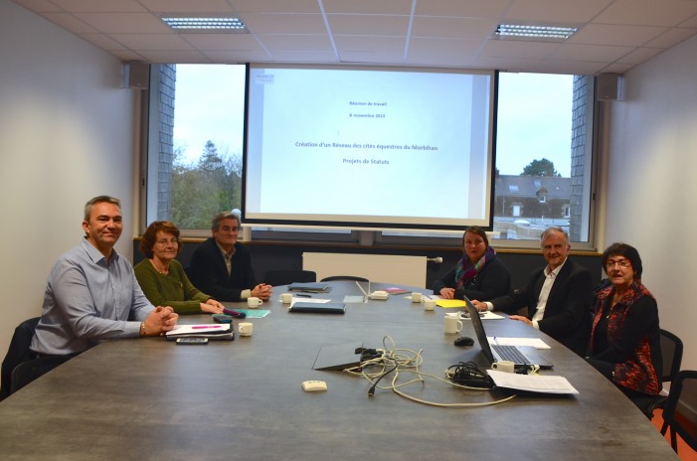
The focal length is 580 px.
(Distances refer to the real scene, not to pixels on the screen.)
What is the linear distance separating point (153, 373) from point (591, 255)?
5.05 metres

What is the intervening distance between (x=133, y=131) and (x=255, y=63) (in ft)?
5.10

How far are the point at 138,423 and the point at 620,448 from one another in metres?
1.38

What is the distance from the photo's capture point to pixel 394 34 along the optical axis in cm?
467

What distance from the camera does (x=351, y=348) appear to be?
253 cm

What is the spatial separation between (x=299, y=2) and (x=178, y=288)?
211 cm

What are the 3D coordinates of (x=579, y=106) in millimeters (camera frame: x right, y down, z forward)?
(2525, -1355, 6218)

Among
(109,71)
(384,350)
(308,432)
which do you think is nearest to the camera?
(308,432)

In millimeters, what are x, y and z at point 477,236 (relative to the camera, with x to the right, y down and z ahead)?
(1017, 51, 4519)

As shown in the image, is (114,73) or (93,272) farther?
(114,73)

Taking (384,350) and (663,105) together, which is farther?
(663,105)

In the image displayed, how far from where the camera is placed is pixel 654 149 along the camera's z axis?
497 cm

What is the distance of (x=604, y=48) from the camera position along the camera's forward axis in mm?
4756

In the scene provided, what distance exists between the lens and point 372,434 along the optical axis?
5.49 ft

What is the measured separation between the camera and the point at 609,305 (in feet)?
10.5

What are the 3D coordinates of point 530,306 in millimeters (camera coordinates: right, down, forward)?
(1288, 538, 4061)

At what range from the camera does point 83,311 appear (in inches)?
105

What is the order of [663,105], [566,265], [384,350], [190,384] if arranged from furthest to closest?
[663,105]
[566,265]
[384,350]
[190,384]

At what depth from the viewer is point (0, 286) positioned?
423cm

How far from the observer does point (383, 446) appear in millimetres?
1595

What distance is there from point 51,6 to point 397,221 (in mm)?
3532

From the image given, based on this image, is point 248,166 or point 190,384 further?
point 248,166

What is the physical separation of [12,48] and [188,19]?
1260 mm
